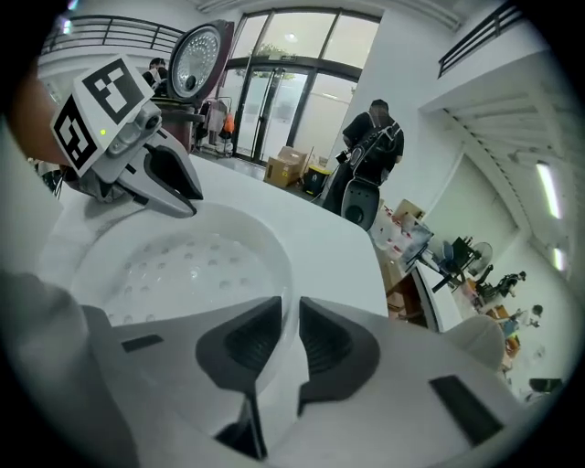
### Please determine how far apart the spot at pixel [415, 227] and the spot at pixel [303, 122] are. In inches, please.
~118.9 inches

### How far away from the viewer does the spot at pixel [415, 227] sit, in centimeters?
~195.1 centimeters

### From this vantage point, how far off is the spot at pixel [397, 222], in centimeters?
~194.8 centimeters

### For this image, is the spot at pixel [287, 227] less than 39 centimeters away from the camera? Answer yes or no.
Yes

